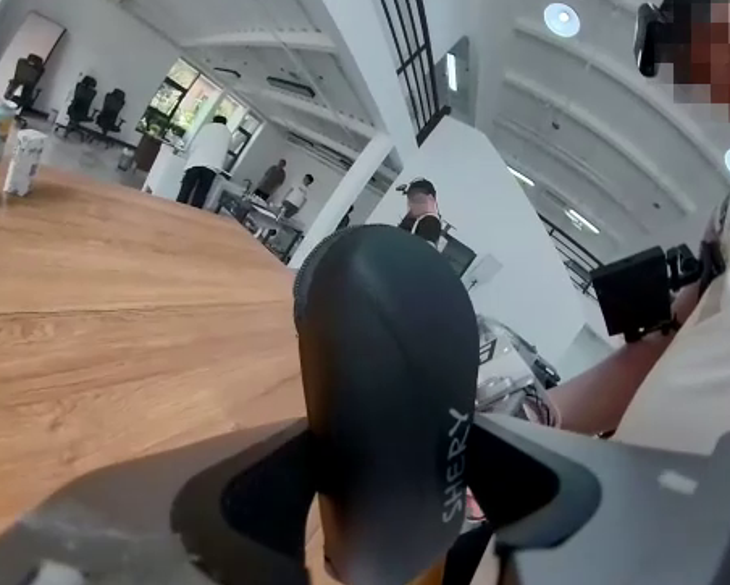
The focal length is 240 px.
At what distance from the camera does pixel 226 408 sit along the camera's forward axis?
233 millimetres

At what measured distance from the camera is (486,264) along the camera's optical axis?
10.627 feet

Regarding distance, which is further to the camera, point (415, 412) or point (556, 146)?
point (556, 146)

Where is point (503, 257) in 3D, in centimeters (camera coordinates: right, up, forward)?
(197.5, 50.7, 317.9)

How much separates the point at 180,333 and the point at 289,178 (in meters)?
5.29

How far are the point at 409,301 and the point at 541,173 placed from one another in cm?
560.6

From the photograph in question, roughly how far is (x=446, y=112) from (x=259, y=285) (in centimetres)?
481.2

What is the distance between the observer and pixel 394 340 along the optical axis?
0.280 feet

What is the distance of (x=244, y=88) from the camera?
3.56 metres

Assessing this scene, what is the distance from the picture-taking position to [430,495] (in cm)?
8.3

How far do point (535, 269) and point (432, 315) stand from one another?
3.83 meters

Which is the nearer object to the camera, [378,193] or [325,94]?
[325,94]

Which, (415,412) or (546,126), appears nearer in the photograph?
(415,412)

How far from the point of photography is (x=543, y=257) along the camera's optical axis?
3017mm

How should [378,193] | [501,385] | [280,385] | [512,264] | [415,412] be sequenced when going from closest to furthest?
[415,412] → [501,385] → [280,385] → [512,264] → [378,193]

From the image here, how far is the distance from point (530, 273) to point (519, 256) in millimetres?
306

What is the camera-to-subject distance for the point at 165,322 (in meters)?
0.27

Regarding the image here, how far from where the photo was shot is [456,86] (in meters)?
3.46

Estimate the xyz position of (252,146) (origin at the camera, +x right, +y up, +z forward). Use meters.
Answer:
(-2.505, 3.201, 4.728)

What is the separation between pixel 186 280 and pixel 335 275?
1.354 feet

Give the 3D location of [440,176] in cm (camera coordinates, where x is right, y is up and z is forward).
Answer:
(115.6, 182.4, 351.8)

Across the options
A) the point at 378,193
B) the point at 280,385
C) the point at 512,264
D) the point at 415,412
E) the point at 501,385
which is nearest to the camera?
the point at 415,412

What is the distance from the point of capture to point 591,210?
3528 mm
